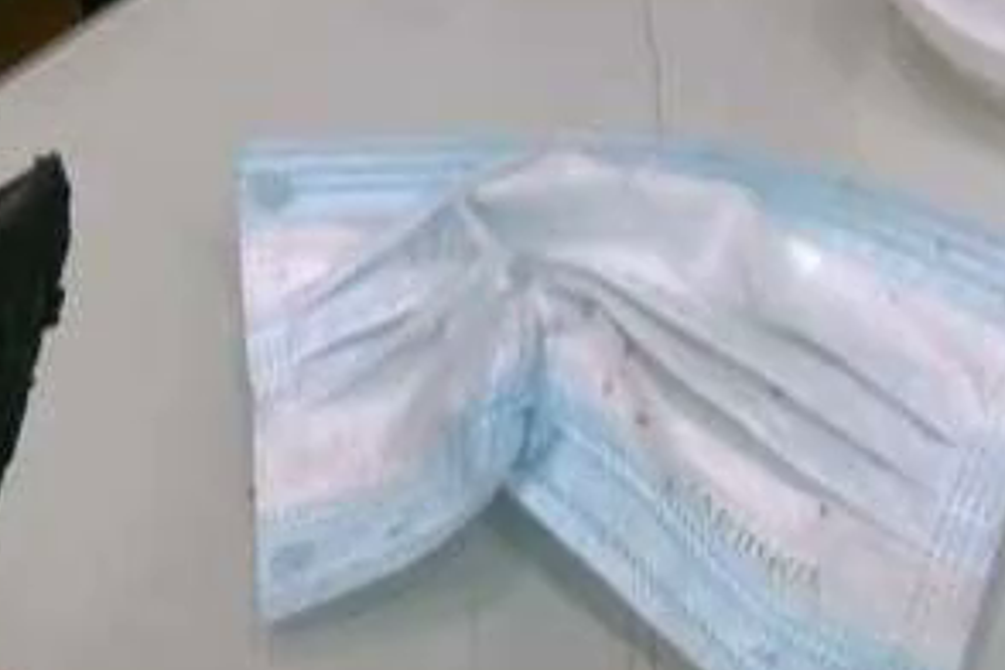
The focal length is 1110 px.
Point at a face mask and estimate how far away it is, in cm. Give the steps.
Pixel: (760, 381)
Endpoints: (249, 307), (998, 534)
Apparent size = √((998 − 249)² + (534 − 307)²) = 783 px
Actual size ≈ 13.8 cm
Distance from the camera = focal length × actual size ÷ apparent size = 1110 × 13.8 ÷ 783 = 19.6 cm
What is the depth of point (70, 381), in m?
0.217
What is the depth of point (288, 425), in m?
0.202
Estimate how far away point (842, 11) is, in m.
0.288
